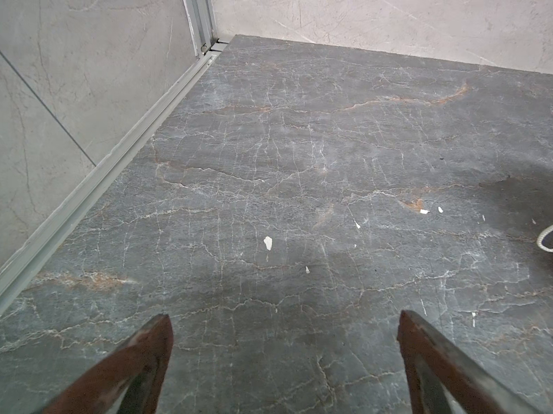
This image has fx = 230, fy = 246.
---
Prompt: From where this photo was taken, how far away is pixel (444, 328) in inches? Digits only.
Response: 5.6

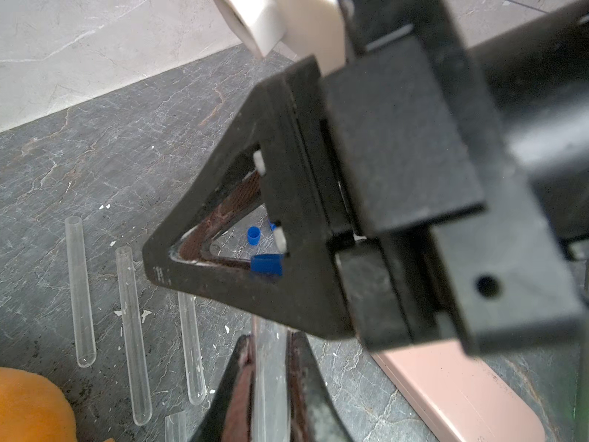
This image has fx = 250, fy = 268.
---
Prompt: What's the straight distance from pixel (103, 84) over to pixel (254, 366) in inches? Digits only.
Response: 20.7

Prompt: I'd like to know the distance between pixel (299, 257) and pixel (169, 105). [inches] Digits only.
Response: 17.7

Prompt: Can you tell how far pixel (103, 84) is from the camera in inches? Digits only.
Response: 15.6

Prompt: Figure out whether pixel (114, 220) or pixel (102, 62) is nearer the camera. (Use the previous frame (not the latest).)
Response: pixel (114, 220)

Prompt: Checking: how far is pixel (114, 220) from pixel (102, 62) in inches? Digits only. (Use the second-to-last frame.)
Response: 7.0

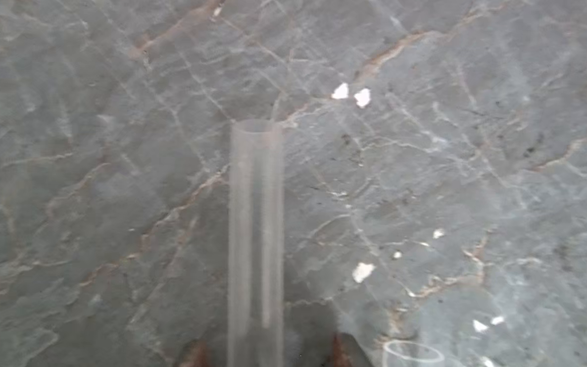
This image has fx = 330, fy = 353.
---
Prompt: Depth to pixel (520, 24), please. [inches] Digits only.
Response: 4.6

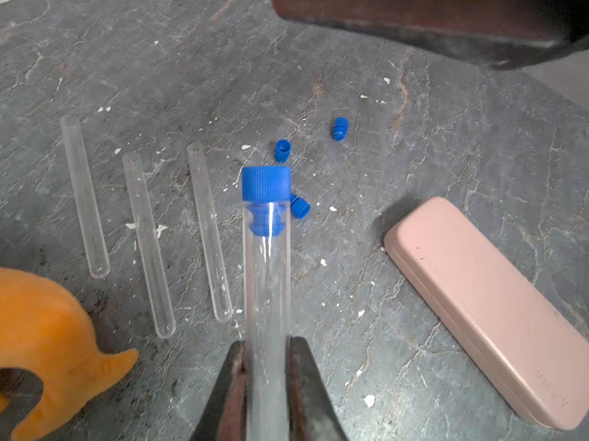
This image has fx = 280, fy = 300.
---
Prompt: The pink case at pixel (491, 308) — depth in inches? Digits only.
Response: 9.0

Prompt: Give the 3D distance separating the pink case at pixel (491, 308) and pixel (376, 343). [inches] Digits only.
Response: 3.5

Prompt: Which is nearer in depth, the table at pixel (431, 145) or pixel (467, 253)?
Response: pixel (467, 253)

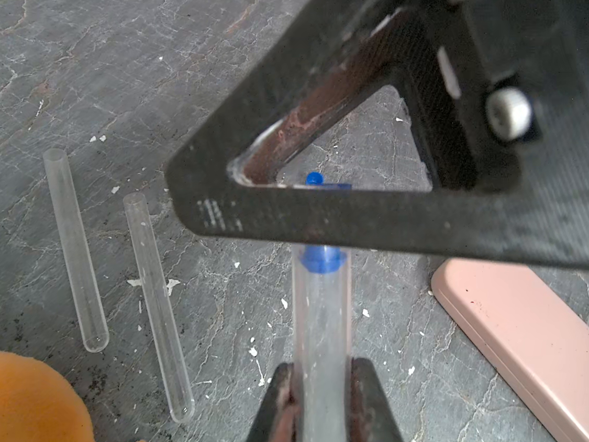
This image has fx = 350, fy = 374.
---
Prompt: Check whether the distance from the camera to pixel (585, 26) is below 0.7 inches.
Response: no

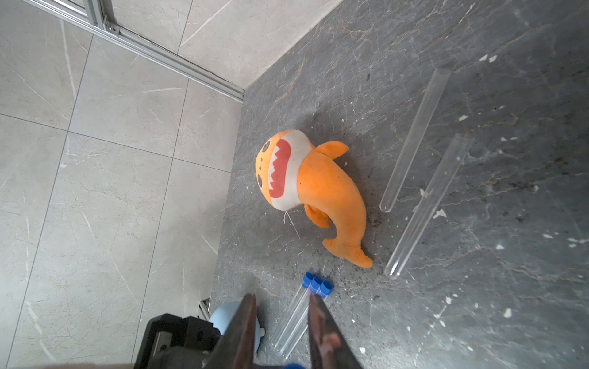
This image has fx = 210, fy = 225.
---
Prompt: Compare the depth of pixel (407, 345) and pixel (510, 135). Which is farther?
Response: pixel (407, 345)

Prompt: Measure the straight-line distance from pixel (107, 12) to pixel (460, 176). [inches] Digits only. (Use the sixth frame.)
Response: 32.5

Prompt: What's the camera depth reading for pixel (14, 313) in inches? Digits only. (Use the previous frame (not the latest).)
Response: 9.7

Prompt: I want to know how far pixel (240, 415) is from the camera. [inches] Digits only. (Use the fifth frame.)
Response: 9.2

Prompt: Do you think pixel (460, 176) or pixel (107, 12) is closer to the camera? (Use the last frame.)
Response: pixel (460, 176)

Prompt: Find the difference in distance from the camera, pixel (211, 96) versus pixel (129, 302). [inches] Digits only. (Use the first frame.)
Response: 5.1

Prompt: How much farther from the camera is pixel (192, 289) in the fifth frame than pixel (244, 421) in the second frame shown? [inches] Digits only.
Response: 8.1

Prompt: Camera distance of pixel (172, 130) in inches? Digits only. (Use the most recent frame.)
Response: 26.2

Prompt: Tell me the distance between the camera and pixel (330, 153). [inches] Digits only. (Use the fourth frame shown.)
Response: 11.6

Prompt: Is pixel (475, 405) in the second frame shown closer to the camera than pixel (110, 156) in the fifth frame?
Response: yes

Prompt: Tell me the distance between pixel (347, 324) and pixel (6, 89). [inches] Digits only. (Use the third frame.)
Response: 5.1

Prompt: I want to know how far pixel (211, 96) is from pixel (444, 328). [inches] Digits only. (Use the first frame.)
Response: 12.1

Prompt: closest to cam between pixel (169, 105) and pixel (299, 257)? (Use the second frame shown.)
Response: pixel (299, 257)

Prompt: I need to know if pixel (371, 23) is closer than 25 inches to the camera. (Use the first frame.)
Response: yes

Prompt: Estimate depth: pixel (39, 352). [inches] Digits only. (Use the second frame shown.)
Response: 7.9

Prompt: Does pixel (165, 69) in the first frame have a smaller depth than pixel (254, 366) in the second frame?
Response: no

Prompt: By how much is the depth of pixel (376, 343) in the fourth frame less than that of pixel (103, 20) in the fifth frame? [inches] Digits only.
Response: 5.7

